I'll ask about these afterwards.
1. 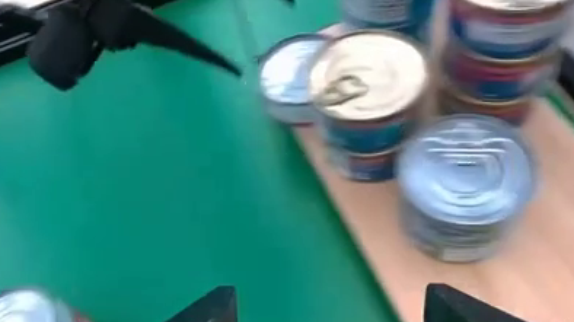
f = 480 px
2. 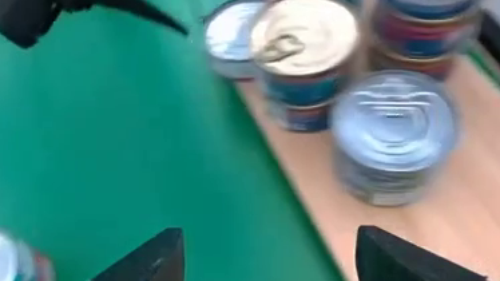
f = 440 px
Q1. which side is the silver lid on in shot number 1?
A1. Right

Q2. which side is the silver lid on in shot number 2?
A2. Right

